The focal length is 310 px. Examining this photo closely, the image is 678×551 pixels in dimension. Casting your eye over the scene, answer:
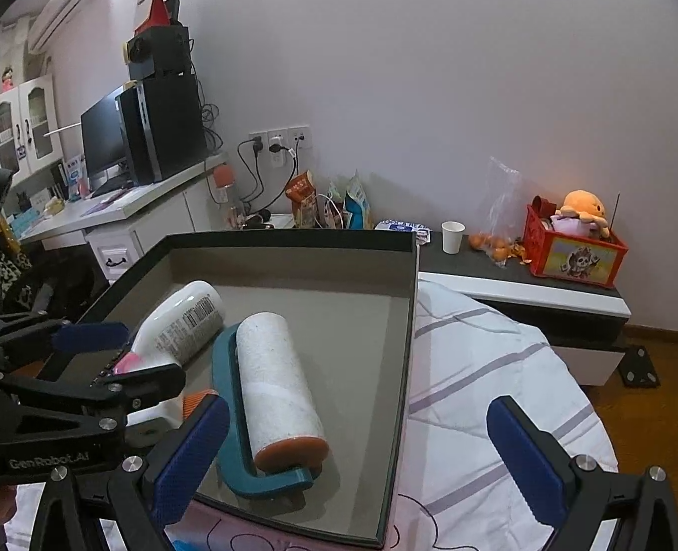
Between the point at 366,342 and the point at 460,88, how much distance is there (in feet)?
2.96

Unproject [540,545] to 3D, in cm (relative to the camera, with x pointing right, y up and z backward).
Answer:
(10.4, -13.7, -8.6)

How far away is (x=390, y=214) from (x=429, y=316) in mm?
873

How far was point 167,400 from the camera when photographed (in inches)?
5.57

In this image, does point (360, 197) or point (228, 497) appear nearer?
point (228, 497)

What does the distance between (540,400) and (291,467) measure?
0.17m

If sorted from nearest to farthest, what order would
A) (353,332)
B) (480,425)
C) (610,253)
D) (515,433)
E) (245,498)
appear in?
1. (515,433)
2. (245,498)
3. (480,425)
4. (353,332)
5. (610,253)

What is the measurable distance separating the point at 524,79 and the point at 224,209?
1106mm

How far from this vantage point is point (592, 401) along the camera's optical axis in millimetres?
770

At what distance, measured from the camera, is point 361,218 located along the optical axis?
957 millimetres

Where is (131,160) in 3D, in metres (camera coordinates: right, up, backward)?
(-0.712, 0.415, -0.833)

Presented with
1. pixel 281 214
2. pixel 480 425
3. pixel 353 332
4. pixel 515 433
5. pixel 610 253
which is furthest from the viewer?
pixel 281 214

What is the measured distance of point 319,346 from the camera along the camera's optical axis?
0.23m

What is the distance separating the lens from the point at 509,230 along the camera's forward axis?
0.88 m

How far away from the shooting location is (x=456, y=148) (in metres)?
0.88

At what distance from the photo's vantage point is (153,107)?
29.48 inches

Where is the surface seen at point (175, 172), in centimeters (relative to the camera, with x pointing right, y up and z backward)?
(-56.3, 36.9, -91.8)

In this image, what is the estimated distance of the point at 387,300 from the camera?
10.54 inches

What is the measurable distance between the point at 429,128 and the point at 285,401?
0.96m

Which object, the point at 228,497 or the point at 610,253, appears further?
the point at 610,253

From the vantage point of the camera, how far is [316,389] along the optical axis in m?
0.20

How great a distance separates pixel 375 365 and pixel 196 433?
0.491 feet

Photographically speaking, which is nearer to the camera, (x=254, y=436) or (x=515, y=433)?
(x=515, y=433)
